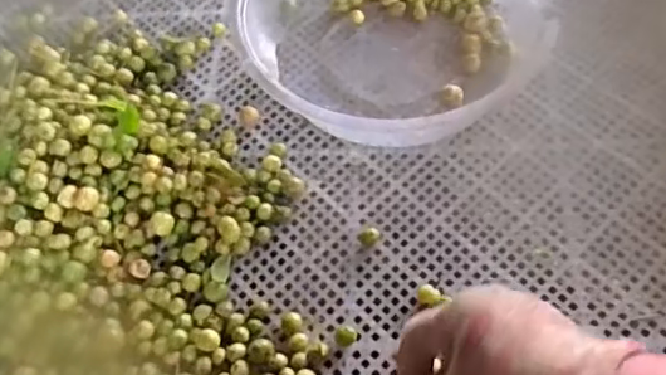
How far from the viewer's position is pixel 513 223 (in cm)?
49.7

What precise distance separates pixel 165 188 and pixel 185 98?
0.10 meters

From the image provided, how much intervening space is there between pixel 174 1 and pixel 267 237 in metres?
0.26

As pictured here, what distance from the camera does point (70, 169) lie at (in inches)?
20.70

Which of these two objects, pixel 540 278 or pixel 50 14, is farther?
pixel 50 14

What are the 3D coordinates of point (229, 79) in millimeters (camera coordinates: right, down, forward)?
(-85, -89, 598)

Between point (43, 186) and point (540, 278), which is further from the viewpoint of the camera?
point (43, 186)

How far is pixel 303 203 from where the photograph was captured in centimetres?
52.4

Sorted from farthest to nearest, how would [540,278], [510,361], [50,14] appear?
1. [50,14]
2. [540,278]
3. [510,361]

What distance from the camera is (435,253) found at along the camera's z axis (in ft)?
1.61

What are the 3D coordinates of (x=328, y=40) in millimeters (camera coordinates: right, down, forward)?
(-3, -122, 597)

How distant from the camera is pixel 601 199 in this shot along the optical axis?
0.50 meters

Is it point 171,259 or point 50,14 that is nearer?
point 171,259

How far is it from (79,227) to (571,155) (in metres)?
0.35

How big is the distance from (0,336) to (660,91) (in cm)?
50.6

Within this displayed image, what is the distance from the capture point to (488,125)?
0.54 metres

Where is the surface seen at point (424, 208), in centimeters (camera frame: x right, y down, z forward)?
(6.6, 1.5, 50.9)

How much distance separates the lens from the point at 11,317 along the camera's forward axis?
1.642ft

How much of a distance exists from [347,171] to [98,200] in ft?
0.58

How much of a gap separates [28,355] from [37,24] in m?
0.31

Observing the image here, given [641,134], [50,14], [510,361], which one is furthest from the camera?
[50,14]

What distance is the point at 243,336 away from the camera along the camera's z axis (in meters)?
0.47

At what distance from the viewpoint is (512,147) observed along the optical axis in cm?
52.8
